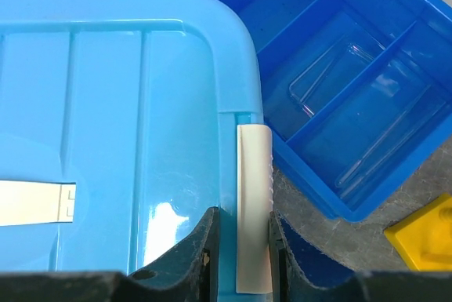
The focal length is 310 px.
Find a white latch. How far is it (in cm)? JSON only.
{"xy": [27, 201], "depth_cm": 16.7}
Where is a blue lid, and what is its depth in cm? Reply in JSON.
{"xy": [129, 88], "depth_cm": 17.1}
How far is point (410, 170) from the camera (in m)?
0.246
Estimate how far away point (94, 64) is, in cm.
17.4
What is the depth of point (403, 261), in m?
0.315
